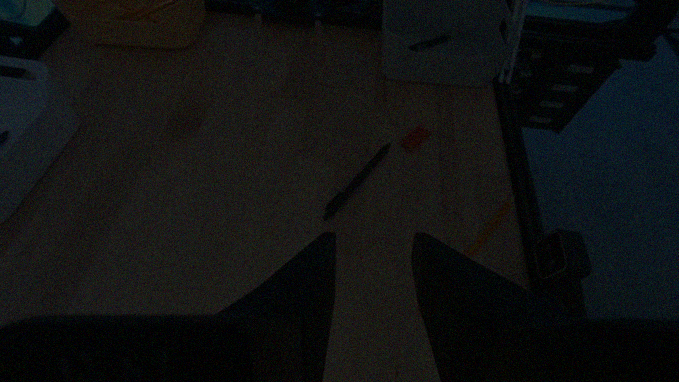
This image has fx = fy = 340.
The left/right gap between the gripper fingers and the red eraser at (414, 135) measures 3.5 in right.
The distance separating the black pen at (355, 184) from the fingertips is 12.8 in.
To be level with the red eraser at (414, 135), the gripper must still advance 15.1 in.
